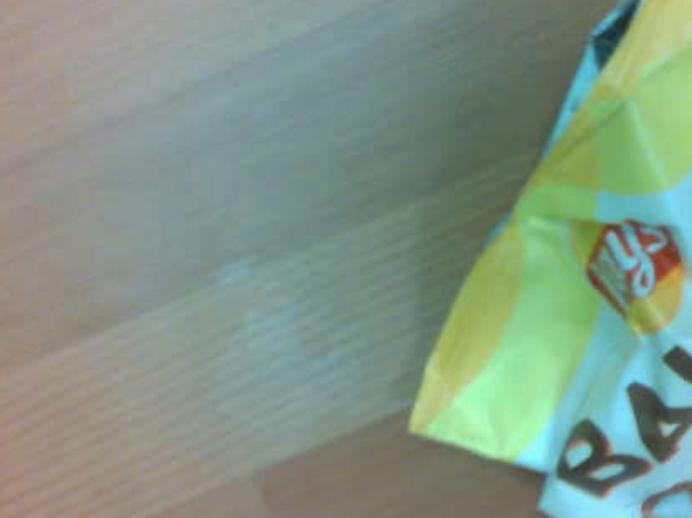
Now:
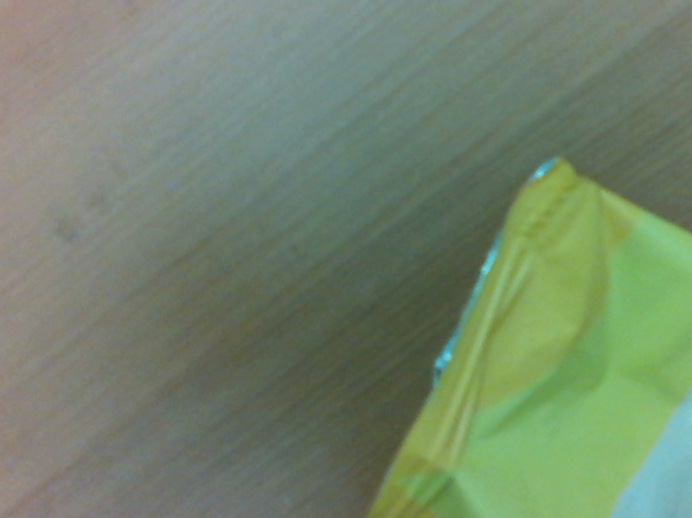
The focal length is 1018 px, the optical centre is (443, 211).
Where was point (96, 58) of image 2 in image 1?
out of view
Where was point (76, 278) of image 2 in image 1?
out of view
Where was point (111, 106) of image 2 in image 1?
out of view
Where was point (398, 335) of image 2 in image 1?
out of view
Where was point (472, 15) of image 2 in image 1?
out of view
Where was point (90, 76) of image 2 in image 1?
out of view
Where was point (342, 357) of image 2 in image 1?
out of view
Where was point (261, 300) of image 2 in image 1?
out of view
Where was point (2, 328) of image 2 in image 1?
out of view
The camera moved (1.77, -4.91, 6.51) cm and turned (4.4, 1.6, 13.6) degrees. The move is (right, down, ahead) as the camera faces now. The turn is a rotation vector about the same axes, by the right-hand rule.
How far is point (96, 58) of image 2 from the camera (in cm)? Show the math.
In image 1: out of view, so can't triangulate
Depth: about 13.1 cm
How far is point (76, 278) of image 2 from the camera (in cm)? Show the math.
In image 1: out of view, so can't triangulate
Depth: about 13.2 cm
